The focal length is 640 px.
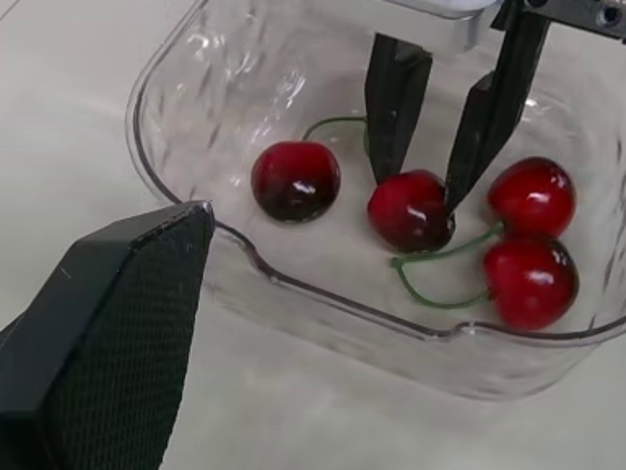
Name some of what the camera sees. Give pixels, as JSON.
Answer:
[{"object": "clear bowl", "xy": [200, 96]}]

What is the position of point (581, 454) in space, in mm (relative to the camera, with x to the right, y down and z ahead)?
(84, 69, 201)

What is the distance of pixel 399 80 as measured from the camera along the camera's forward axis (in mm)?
201

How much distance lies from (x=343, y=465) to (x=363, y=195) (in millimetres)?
96

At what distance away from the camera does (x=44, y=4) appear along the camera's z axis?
29.8 centimetres

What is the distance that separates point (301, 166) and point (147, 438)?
15.4cm

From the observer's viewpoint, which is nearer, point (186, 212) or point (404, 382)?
point (186, 212)

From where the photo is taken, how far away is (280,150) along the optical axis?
229mm

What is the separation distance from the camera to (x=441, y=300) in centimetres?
22.4

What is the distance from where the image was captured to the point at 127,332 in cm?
7.3

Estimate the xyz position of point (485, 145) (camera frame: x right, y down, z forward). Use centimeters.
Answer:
(5.3, -2.8, 19.3)

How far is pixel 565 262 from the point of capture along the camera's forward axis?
0.668ft

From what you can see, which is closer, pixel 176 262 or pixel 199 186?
pixel 176 262

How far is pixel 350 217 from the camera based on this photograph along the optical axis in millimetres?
241

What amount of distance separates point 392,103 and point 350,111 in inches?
2.36

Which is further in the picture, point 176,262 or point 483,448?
point 483,448

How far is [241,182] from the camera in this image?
25.0 cm

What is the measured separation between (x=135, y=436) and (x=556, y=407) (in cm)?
16.9
